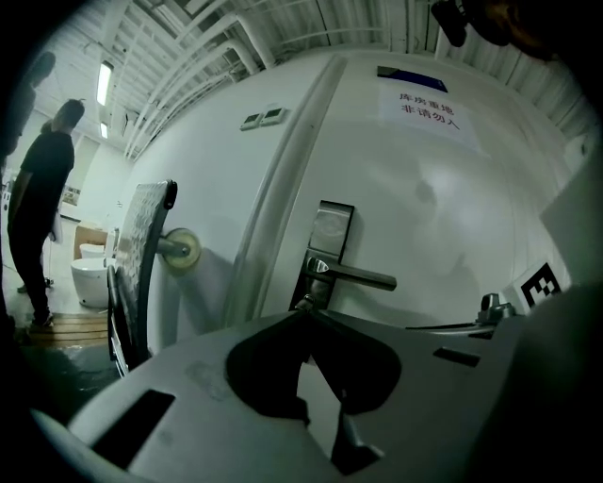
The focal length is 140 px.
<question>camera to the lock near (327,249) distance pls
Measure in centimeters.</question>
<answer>25.9 centimeters</answer>
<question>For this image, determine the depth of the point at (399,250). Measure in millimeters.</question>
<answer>229 millimeters</answer>
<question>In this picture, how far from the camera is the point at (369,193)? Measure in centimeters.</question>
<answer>26.2 centimeters</answer>
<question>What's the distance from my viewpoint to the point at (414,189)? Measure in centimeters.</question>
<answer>23.6 centimeters</answer>
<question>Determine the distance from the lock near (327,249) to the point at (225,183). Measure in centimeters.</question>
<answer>40.9 centimeters</answer>
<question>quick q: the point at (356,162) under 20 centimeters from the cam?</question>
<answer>no</answer>
